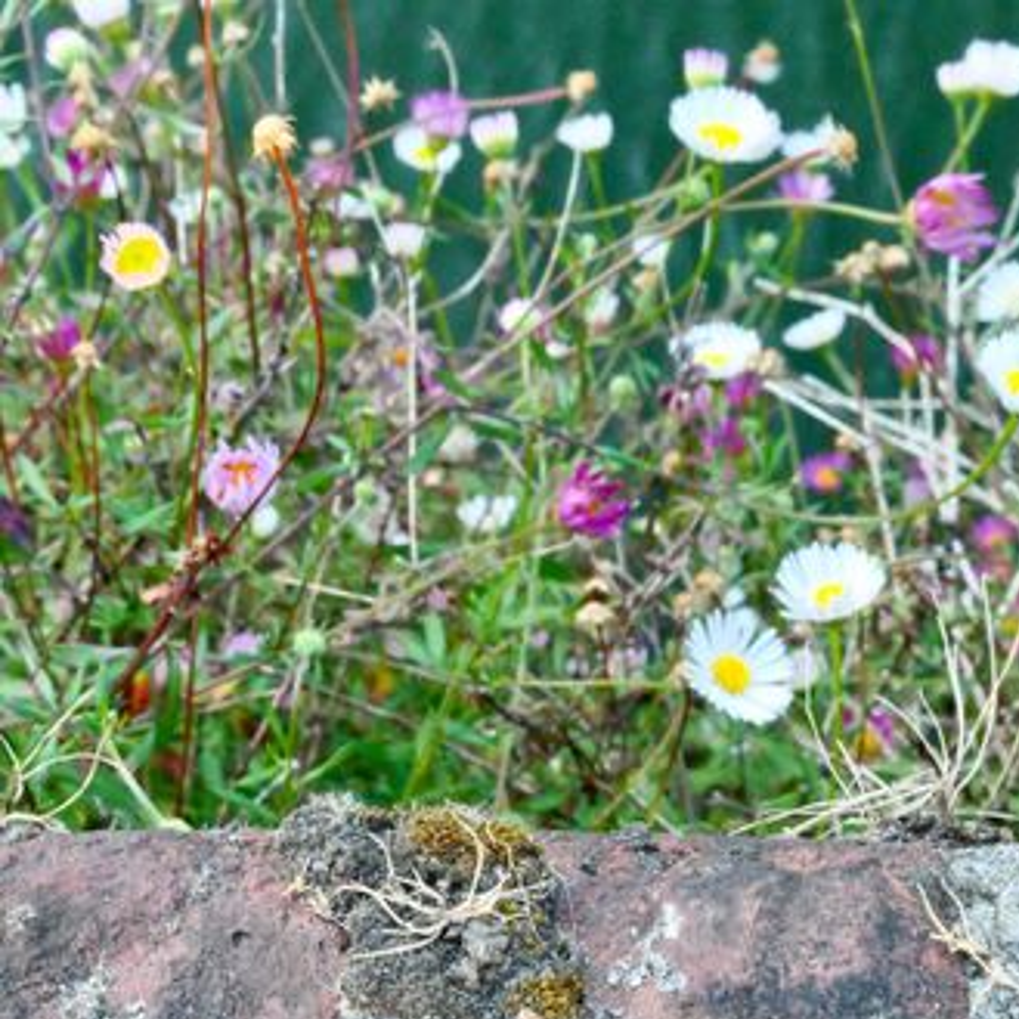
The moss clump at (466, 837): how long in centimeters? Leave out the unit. 2.1
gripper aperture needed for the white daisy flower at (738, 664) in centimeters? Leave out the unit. 1.8
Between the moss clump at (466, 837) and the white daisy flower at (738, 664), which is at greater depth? white daisy flower
